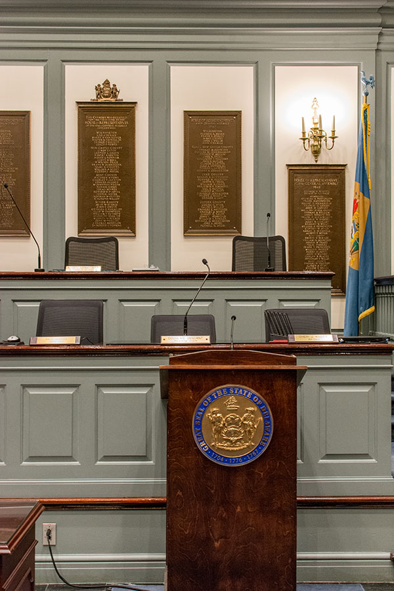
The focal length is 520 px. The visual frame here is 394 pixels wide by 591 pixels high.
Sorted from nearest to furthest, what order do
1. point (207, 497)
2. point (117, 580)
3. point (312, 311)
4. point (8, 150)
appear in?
point (207, 497)
point (117, 580)
point (312, 311)
point (8, 150)

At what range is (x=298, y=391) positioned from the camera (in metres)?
2.28

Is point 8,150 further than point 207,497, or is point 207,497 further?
point 8,150

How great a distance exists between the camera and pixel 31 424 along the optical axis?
2238 millimetres

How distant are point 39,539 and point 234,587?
101cm

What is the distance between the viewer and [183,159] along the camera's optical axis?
5723 mm

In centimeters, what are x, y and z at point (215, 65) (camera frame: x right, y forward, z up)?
(21, 572, 254)

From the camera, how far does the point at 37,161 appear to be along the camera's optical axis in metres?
5.69

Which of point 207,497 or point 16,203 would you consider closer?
point 207,497

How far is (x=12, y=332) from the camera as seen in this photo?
3797mm

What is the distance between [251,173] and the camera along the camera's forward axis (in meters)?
5.76

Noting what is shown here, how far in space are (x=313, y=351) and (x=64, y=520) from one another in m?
1.30

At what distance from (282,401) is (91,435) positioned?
3.25ft

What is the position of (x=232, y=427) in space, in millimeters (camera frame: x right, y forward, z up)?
(108, 1602, -406)

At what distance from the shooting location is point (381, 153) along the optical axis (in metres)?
5.78

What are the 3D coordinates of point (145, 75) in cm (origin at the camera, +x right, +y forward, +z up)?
(-57, 571, 242)

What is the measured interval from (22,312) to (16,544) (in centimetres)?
298

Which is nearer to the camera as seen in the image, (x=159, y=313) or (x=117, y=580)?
(x=117, y=580)

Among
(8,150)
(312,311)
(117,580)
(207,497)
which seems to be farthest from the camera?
(8,150)

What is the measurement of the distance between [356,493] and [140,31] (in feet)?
17.2

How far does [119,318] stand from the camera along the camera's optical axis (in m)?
3.86

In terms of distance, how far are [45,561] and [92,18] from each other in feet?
17.7

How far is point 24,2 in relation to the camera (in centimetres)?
554
